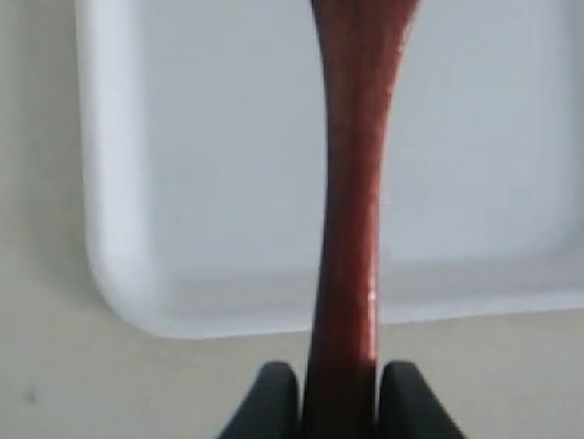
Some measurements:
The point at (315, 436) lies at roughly 101 mm from the camera.
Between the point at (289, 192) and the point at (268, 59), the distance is 48 mm.
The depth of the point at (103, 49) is 253 mm.
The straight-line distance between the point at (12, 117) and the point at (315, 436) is 195 mm.
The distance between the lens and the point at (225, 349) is 250 mm.
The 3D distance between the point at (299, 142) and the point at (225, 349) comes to 76 mm.
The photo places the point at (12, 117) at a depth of 256 mm.
